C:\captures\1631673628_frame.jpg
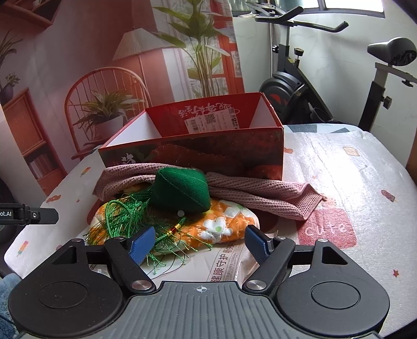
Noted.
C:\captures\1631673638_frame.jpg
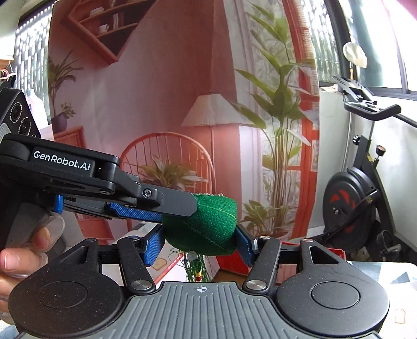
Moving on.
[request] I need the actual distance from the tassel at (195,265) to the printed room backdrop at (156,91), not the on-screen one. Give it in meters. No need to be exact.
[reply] 0.71
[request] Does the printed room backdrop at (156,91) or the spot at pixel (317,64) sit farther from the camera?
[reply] spot at pixel (317,64)
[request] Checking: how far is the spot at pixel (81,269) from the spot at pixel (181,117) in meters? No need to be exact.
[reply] 0.73
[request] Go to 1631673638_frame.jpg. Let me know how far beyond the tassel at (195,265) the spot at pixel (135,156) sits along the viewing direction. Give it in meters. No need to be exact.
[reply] 0.65
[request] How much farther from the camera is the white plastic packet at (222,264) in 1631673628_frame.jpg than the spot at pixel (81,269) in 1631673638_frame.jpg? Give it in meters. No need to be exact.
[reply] 0.12
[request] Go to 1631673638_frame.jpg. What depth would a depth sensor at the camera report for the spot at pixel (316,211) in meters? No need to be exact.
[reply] 1.21
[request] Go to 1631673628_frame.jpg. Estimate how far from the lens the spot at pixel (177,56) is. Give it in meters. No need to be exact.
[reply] 0.76
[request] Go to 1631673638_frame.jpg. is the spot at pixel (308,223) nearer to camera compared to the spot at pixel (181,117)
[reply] No
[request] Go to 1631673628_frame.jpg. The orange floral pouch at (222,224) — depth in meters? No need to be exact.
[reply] 0.21
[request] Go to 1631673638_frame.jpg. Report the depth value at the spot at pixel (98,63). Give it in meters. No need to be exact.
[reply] 0.63
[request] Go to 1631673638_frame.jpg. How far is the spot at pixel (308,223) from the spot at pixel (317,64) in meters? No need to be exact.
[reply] 1.20
